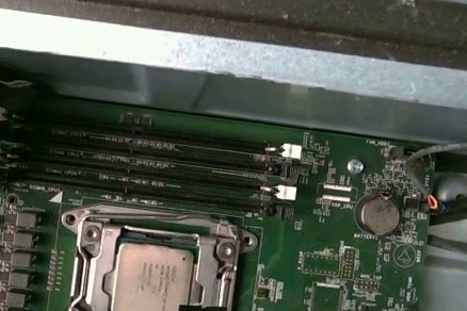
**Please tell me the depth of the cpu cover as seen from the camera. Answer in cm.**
Approximately 21.6cm

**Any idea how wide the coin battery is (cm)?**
Approximately 2.3cm

